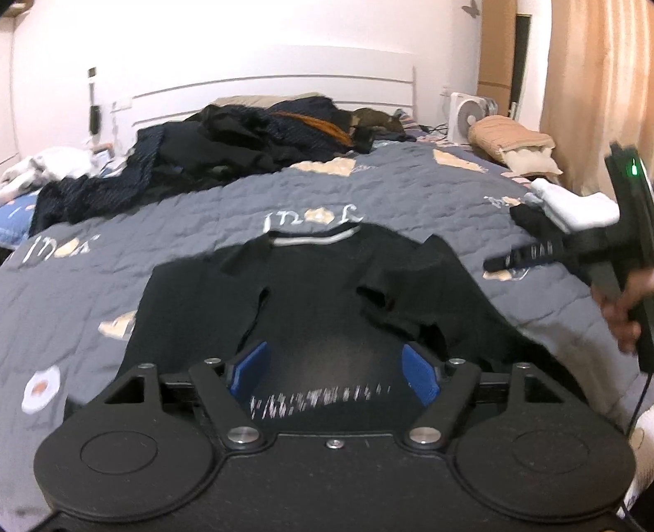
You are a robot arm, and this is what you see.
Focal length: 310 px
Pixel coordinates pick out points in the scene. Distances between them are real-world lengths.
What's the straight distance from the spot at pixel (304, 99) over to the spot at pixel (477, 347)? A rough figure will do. 1.06 m.
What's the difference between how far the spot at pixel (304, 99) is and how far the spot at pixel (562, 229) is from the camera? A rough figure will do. 0.58 m.
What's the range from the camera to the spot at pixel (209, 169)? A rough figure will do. 0.72 m.
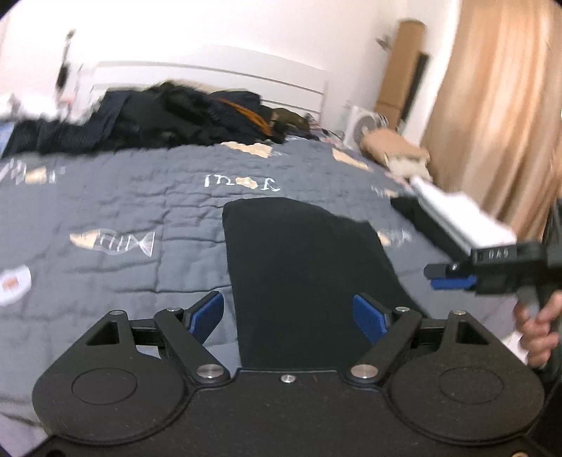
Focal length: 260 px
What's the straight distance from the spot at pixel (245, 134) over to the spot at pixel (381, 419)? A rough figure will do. 1.06 m.
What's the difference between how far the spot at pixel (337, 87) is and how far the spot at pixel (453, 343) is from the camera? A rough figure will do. 1.84 m.
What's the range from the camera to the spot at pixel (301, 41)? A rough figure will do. 1.60 m.
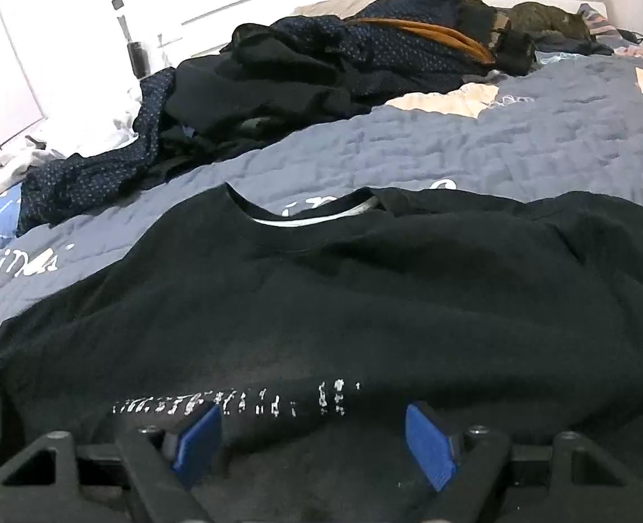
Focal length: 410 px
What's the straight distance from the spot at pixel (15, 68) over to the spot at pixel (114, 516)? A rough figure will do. 2.72 m.
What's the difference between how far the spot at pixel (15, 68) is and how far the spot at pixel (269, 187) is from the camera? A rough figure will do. 1.24 m.
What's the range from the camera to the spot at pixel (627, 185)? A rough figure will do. 0.35 m.
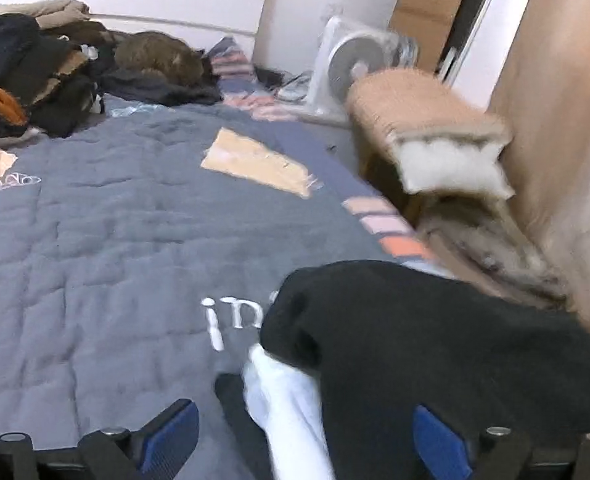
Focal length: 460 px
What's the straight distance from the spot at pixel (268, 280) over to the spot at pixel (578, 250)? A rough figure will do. 0.93 m.
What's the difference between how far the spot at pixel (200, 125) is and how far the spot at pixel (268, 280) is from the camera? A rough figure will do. 0.35 m.
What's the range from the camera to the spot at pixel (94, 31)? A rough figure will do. 0.75 m.
